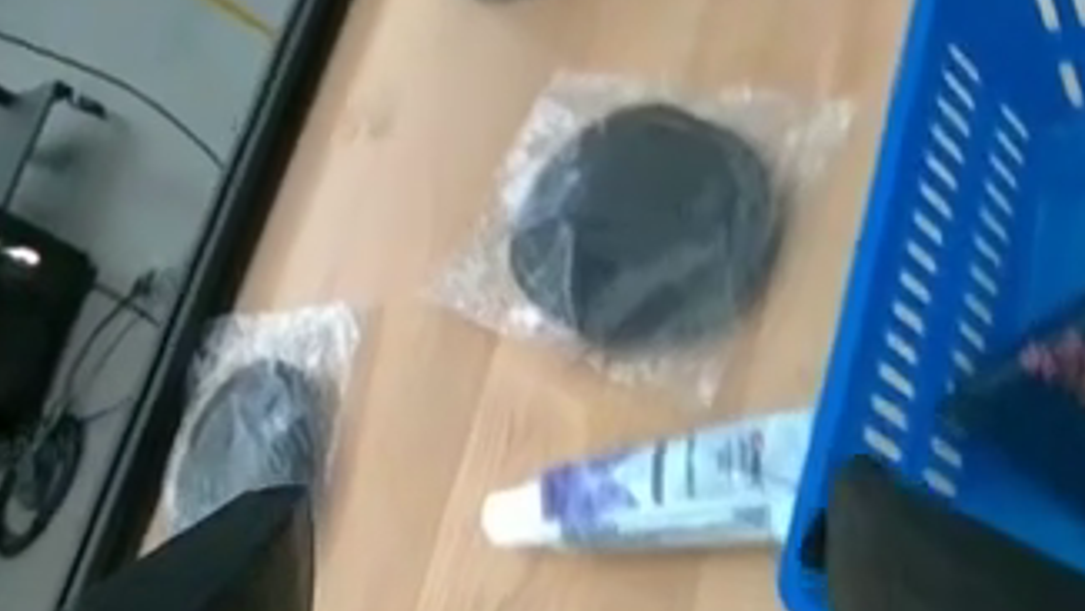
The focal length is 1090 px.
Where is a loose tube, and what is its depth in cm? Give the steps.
Pixel: (672, 485)
Edges: (643, 445), (657, 548)
Apparent span = sqrt((657 - 643)**2 + (548 - 445)**2) = 104 px
Real span ~ 2.6 cm
Distance = focal length * real span / apparent span = 1090 * 2.6 / 104 = 27.2 cm
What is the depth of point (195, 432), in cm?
43.3
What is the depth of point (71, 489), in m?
2.168
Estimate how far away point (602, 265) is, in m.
0.329
